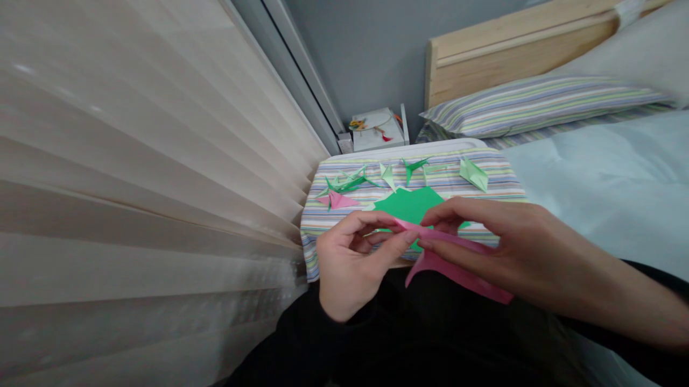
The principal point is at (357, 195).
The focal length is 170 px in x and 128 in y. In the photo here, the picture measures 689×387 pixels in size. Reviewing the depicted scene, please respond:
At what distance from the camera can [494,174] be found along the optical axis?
0.386 meters

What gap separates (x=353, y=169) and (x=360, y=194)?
13.0 centimetres

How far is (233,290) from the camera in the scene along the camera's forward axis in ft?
0.935

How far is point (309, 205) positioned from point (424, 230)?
1.198ft

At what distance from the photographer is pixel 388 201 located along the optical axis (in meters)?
0.404

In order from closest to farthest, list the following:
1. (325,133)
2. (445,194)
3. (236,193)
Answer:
(236,193)
(445,194)
(325,133)

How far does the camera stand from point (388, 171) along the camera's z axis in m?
0.428

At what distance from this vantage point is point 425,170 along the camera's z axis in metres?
0.433

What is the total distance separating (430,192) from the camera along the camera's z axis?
399 mm

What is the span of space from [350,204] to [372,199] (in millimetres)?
58

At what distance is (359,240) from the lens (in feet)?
0.612

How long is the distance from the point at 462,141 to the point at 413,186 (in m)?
0.262

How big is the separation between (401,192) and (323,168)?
0.278 m

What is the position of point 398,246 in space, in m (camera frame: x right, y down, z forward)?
(0.034, 0.056, 0.142)

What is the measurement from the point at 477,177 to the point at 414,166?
14.3 centimetres

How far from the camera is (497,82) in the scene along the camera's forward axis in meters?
0.900

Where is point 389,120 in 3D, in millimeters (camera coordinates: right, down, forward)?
(173, -538, 920)

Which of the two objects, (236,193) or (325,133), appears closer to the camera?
(236,193)

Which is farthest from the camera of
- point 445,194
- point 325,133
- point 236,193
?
point 325,133

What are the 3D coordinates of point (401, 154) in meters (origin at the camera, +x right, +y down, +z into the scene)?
(0.136, -0.168, 0.524)

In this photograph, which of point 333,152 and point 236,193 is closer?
point 236,193

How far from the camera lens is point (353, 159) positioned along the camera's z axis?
1.818ft
